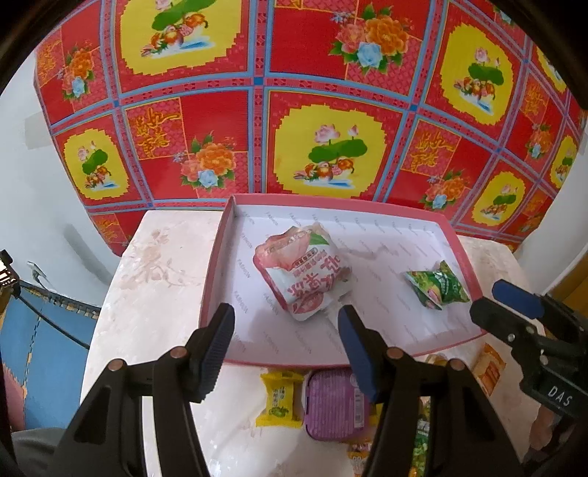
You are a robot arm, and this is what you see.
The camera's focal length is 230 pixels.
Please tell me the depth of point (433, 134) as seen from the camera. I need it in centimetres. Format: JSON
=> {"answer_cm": 17.7}
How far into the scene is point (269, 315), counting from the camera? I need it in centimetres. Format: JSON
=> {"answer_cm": 18.8}
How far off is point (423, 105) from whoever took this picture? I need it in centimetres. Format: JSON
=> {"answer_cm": 15.4}
